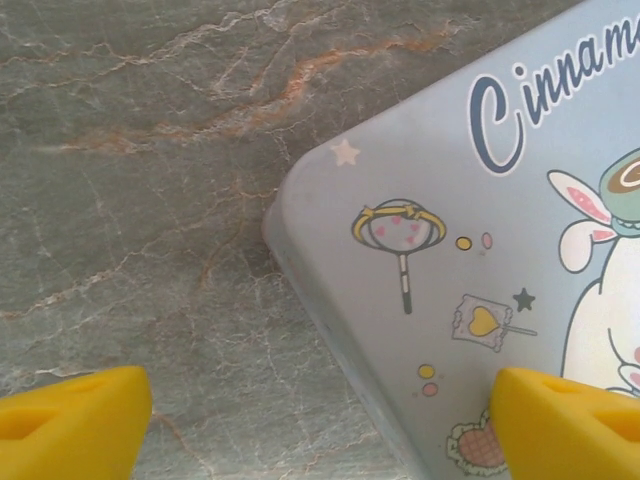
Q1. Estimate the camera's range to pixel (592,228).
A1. 102 mm

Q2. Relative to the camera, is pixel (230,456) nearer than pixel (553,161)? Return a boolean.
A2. false

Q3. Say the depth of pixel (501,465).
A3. 93 mm

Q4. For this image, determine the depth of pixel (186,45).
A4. 152 mm

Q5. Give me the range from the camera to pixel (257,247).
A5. 155 mm

